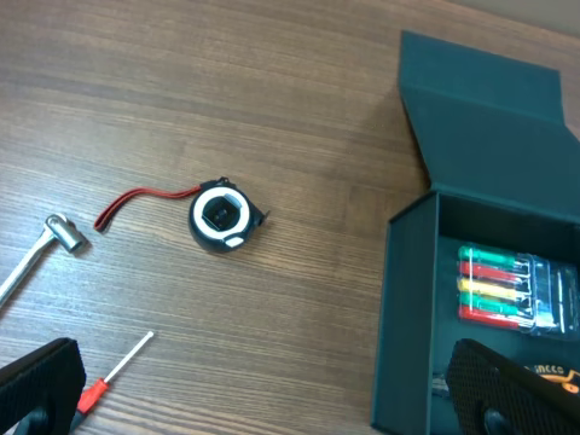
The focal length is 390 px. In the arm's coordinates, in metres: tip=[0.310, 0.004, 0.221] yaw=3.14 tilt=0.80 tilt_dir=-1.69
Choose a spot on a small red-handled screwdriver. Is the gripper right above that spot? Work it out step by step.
Small red-handled screwdriver: pixel (92, 394)
Going straight down, the gripper lands at: (229, 356)
Gap right in the image ≈ -0.100 m
Gap up in the image ≈ -0.028 m
Image right, in the arm's axes = (cos(yaw), sin(yaw)) = (cos(3.14), sin(3.14)) = (-1.000, 0.002)
Image up, in the arm's axes = (-sin(yaw), cos(yaw)) = (-0.002, -1.000)
Move = gap right * image right + gap up * image up = -0.100 * (-1.000, 0.002) + (-0.028) * (-0.002, -1.000) = (0.100, 0.028) m
Goal = tip + move = (0.310, 0.004) + (0.100, 0.028) = (0.410, 0.032) m
Distance to move = sqrt(0.100^2 + 0.028^2) = 0.104 m
Lined up (within 0.02 m)? 0.104 >= 0.02, so no
